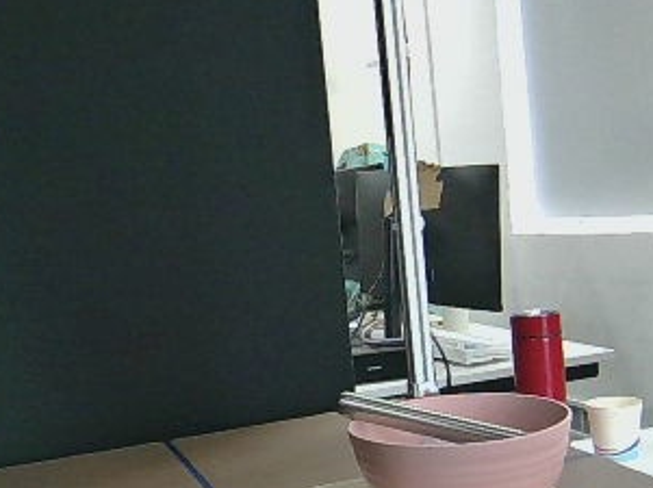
Prompt: please estimate depth for the spot at pixel (649, 463)
(Unit: m) Round it.
Response: 1.4 m.

Prompt: Give me the depth of the spot at pixel (317, 222). (Unit: m) Round it.
Response: Roughly 1.5 m from the viewpoint.

Prompt: How far back from the lens is the spot at pixel (94, 109)? (Unit: m) Round it.
Response: The spot at pixel (94, 109) sits about 1.4 m away.

Prompt: what depth is the spot at pixel (541, 332) at
(Unit: m) Round it.
Response: The camera is 1.3 m from the spot at pixel (541, 332).

Prompt: Depth estimate for the spot at pixel (126, 380), please. (Unit: m) Round it.
Response: That's 1.4 m.

Prompt: Is the separation between the spot at pixel (94, 324) and the camera under 2 m? Answer yes or no.
Response: yes

